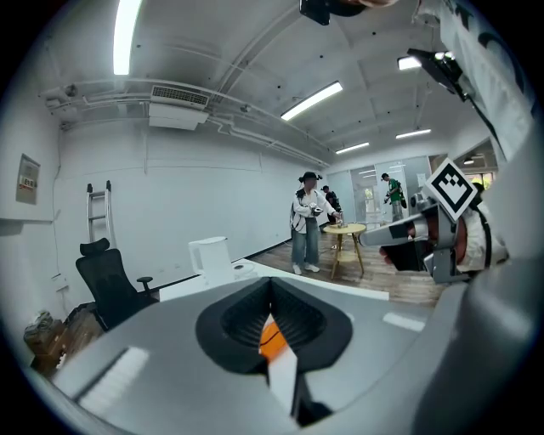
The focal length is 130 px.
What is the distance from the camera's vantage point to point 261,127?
2.70m

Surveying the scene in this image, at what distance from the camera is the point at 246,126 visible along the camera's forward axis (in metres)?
2.42

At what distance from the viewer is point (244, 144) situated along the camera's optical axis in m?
2.72

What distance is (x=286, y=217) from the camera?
3.55m

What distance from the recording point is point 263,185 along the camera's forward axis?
10.069 ft

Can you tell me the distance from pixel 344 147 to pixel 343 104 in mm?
2168

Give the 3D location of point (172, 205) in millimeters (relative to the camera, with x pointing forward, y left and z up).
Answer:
(1757, 1562, 166)

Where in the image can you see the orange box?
[273, 338]

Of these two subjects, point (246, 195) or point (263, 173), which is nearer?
point (246, 195)

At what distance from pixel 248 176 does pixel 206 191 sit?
3.306 ft

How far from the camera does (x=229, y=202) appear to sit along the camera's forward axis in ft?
8.08

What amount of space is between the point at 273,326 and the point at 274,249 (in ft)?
9.51

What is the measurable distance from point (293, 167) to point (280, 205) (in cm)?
140.5

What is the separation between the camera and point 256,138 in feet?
8.06

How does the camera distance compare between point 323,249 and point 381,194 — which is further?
point 381,194

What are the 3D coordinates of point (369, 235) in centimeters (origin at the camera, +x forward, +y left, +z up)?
(16.5, -14.9, -3.0)

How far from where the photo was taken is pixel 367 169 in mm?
3848

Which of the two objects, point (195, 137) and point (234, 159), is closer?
point (195, 137)
